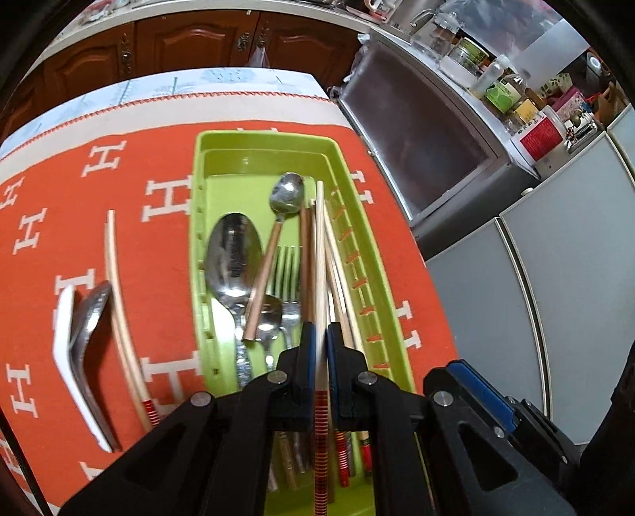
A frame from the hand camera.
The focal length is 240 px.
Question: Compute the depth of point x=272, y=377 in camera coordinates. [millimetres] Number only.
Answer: 79

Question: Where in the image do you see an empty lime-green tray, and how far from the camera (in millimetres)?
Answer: not in view

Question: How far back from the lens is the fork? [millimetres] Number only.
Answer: 180

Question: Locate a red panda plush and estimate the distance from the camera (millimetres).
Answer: no red panda plush in this image

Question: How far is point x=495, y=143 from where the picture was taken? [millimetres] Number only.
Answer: 329

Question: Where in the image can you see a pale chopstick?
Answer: x=320, y=258

